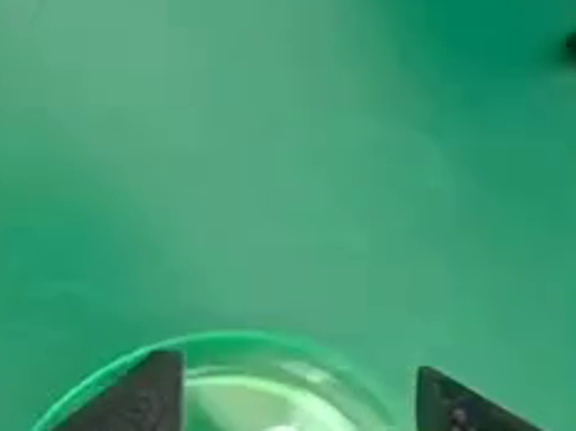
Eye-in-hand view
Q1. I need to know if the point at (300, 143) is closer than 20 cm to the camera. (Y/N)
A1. N

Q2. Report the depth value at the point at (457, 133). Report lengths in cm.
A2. 28.4

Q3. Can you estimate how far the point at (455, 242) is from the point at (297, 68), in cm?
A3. 8.2

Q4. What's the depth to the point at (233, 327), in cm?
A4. 26.5

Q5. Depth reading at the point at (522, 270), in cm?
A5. 29.5

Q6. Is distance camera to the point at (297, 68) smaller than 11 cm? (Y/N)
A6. N

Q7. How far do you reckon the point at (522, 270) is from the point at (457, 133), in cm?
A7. 5.5

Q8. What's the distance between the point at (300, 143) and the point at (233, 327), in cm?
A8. 6.4

